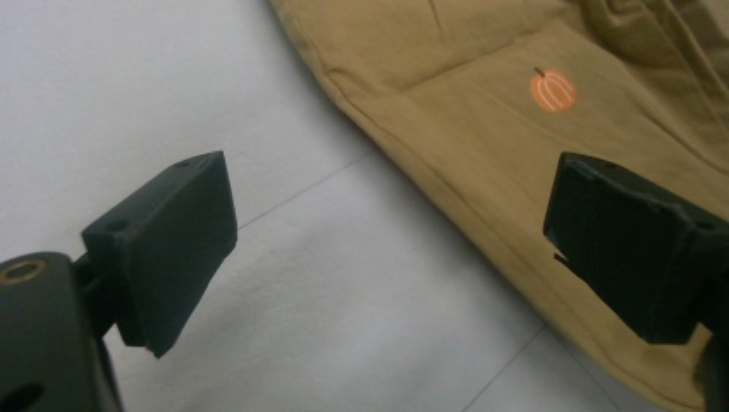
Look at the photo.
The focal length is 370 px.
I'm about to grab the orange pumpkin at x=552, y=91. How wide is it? around 24 mm
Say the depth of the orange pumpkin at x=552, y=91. around 184 mm
